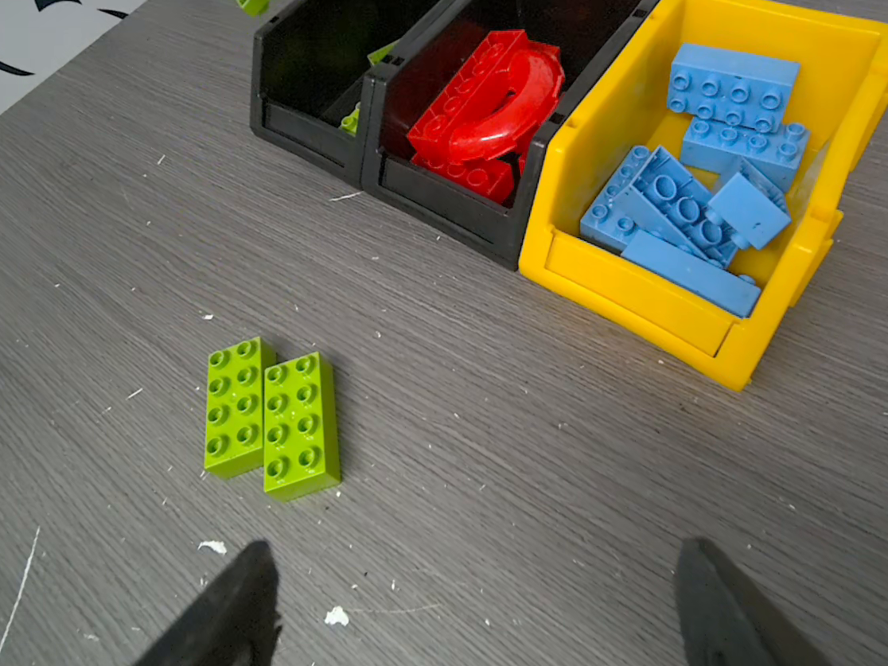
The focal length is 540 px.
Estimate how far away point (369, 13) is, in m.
0.435
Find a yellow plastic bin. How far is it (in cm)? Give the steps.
Location: (845, 51)
Edges: (619, 324), (793, 6)
Size in pixels = sqrt((793 - 619)**2 + (324 - 6)**2) = 362 px
Actual size ~ 18.4 cm
Depth = focal length * actual size / size in pixels = 540 * 18.4 / 362 = 27.4 cm
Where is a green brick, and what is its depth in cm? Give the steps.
Location: (299, 383)
Edges: (292, 360), (304, 494)
Size in pixels = sqrt((304 - 292)**2 + (494 - 360)**2) = 135 px
Actual size ~ 6.6 cm
Depth = focal length * actual size / size in pixels = 540 * 6.6 / 135 = 26.4 cm
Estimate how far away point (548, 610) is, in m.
0.227
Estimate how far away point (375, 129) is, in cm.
32.5
